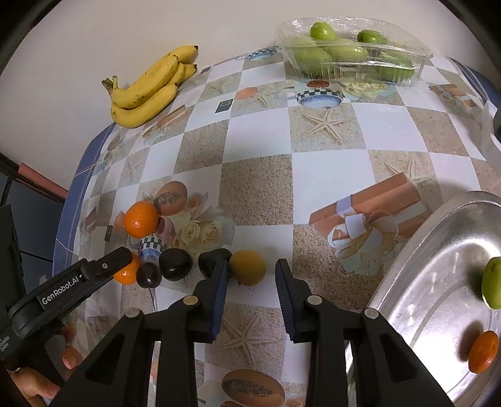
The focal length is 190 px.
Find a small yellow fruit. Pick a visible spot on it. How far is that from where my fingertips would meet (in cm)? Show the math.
Where the fingertips would meet: at (251, 268), depth ≈ 12.9 cm
Small yellow fruit: at (247, 268), depth ≈ 12.1 cm
Ahead = object depth − fingertip depth = 12.1 − 12.9 = -0.8 cm
Right of the fingertips ≈ -0.2 cm
Down from the fingertips ≈ -0.2 cm
Distance = √(ahead² + right² + down²) = √((-0.8)² + (-0.2)² + (-0.2)²) = 0.8 cm
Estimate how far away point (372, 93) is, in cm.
14.5
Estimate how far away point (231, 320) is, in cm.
13.3
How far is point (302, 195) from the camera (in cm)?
14.2
